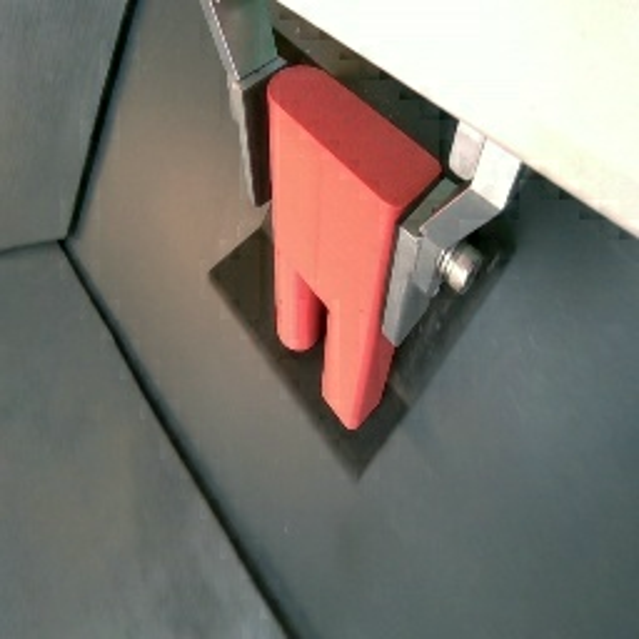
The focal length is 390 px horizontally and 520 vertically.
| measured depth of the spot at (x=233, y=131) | 25.3 centimeters. |
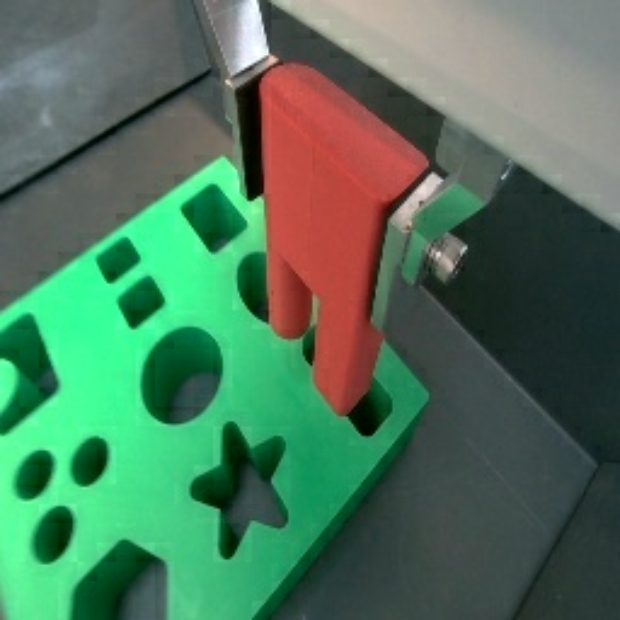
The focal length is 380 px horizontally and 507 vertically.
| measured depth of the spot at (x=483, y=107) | 7.0 centimeters. |
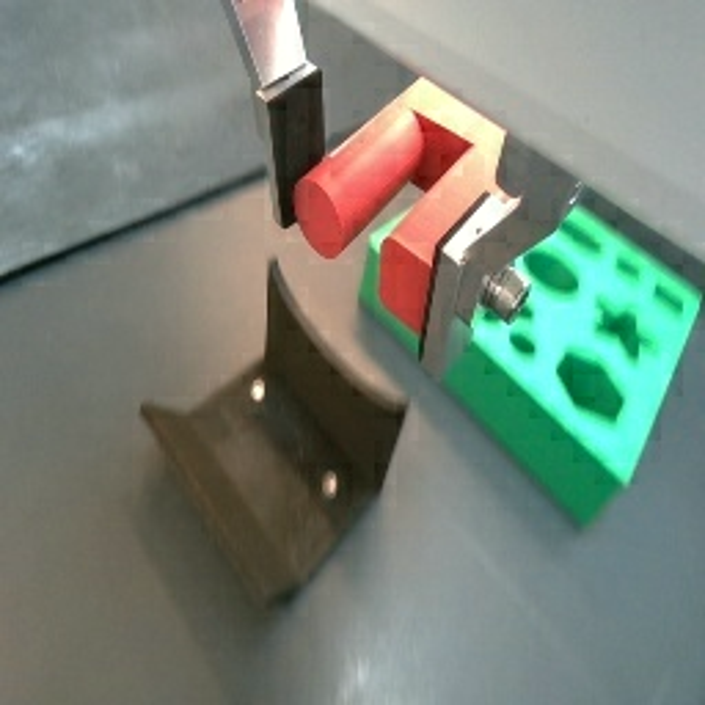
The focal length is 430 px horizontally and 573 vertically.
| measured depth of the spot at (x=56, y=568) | 23.9 centimeters. |
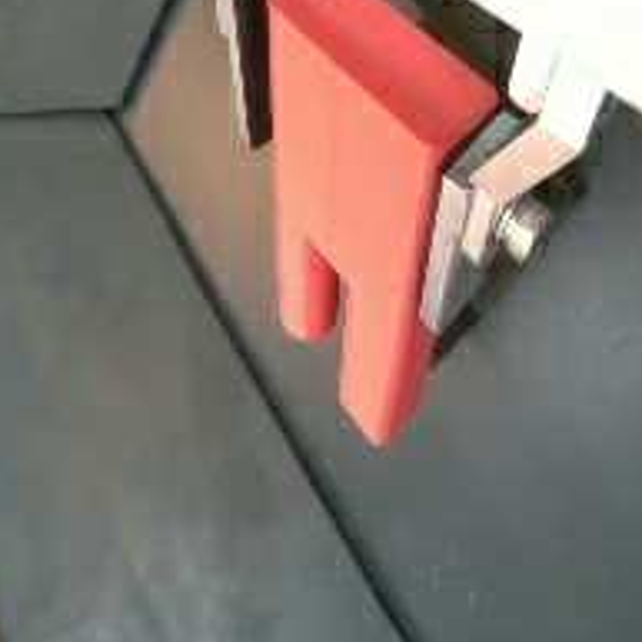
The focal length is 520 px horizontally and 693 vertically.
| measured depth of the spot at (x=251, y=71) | 13.5 centimeters. |
